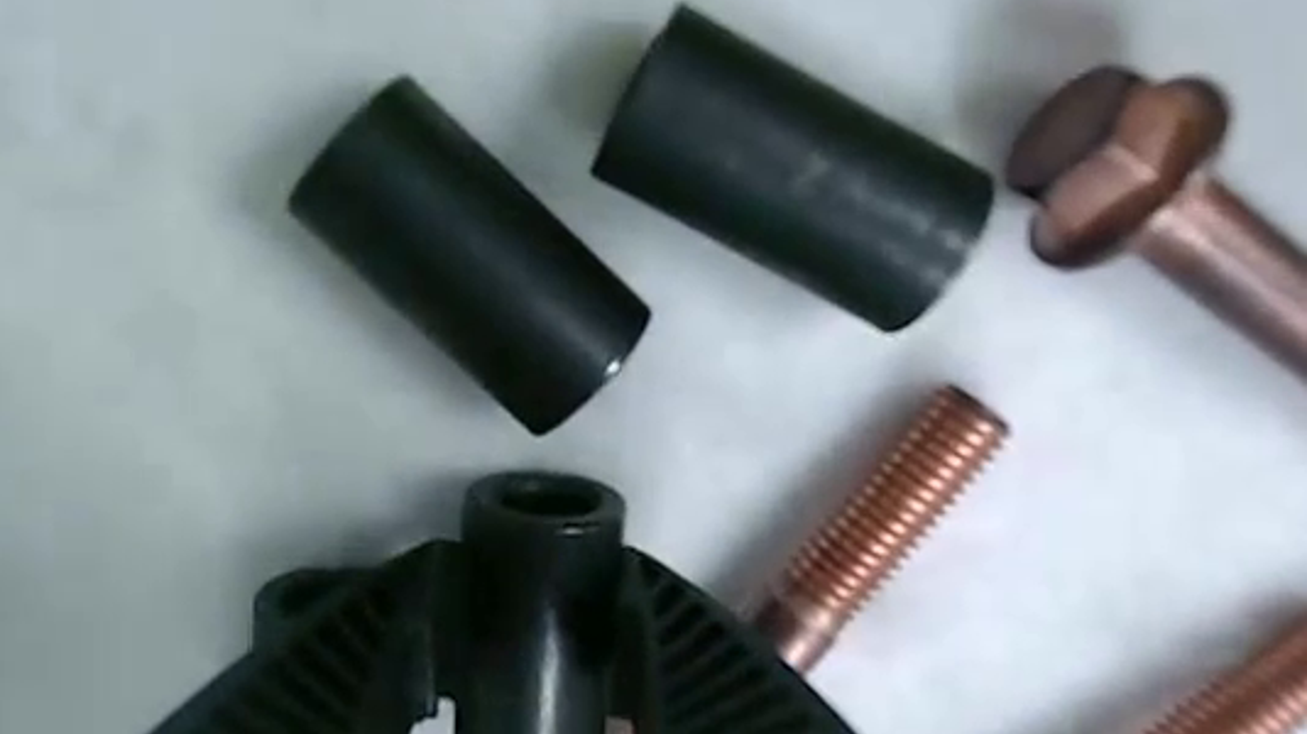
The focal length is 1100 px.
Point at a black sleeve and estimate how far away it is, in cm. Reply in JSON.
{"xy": [542, 537], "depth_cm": 10.9}
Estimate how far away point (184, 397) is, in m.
0.12
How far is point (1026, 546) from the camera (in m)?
0.12
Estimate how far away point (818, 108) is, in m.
0.09
